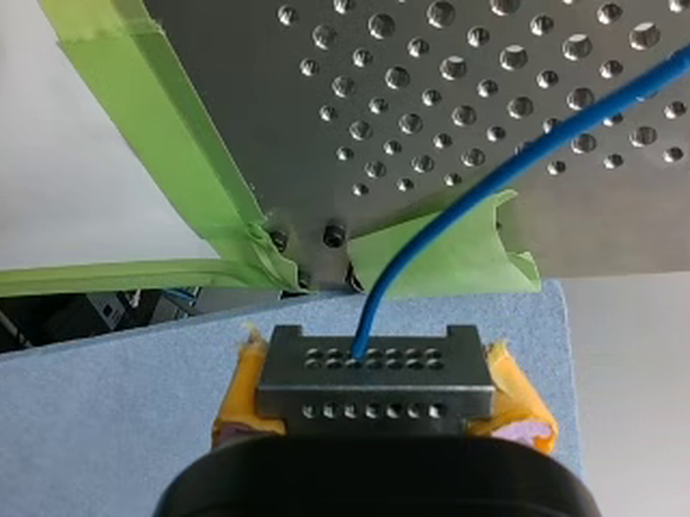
**The surface at (208, 423) — depth?
[A] 397 millimetres [B] 183 millimetres**
A

**Need depth of the blue-grey sheet located at (65, 429) from the camera.
[A] 409 millimetres [B] 286 millimetres**
A

**Which object, the surface at (430, 80) or the surface at (16, 259), has more distance to the camera?
[A] the surface at (16, 259) [B] the surface at (430, 80)**
A

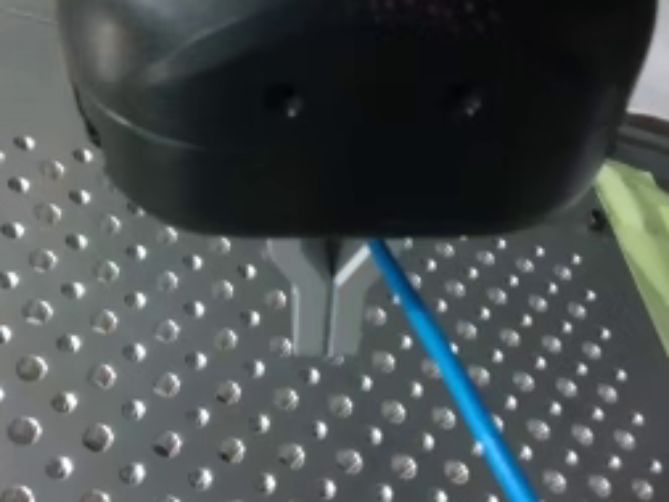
**The surface at (83, 231) — depth?
[A] 263 millimetres [B] 162 millimetres [C] 61 millimetres [D] 100 millimetres**
A

**Need depth of the surface at (112, 257) from the camera.
[A] 528 millimetres [B] 129 millimetres [C] 261 millimetres**
C

**Which object, the surface at (56, 125) or the surface at (38, 461), has more distance to the camera?
[A] the surface at (38, 461) [B] the surface at (56, 125)**
B

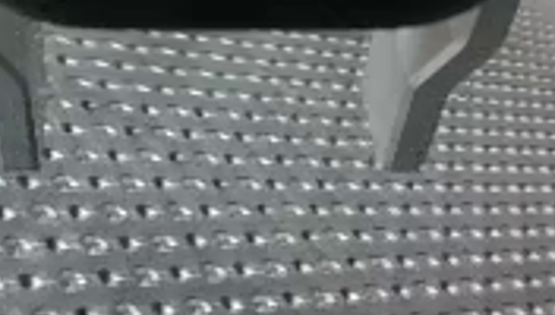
**The surface at (159, 64) — depth?
[A] 419 millimetres [B] 886 millimetres [C] 1873 millimetres**
A

**Need depth of the surface at (351, 250) from the camera.
[A] 215 millimetres [B] 386 millimetres [C] 693 millimetres**
B

**Which object, the surface at (329, 159) or the surface at (86, 225), has more distance to the camera?
[A] the surface at (329, 159) [B] the surface at (86, 225)**
A

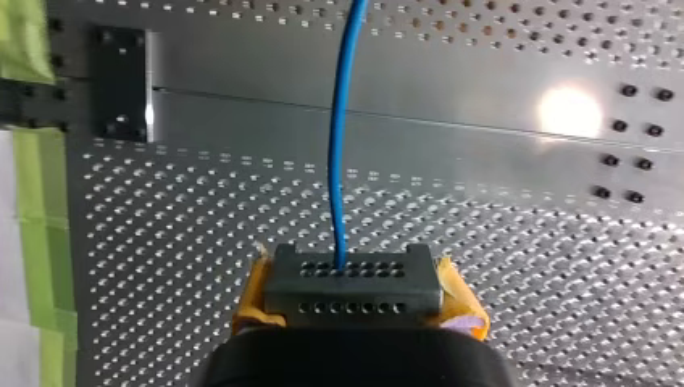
**The surface at (83, 336) — depth?
[A] 81 millimetres [B] 280 millimetres [C] 521 millimetres [D] 151 millimetres**
C

**Need depth of the surface at (149, 84) from the camera.
[A] 213 millimetres [B] 438 millimetres**
B

